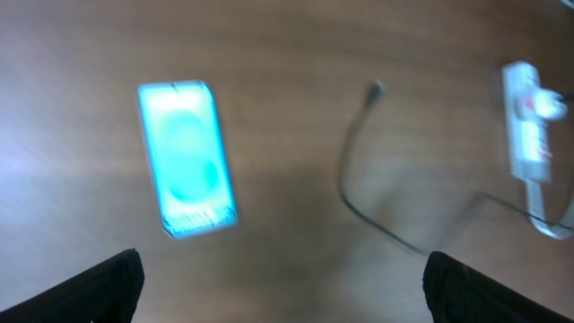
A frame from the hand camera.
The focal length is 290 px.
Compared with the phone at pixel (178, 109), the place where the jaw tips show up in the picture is lower.
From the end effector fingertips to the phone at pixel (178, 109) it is 24.3 cm.
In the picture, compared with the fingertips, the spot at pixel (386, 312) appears lower.
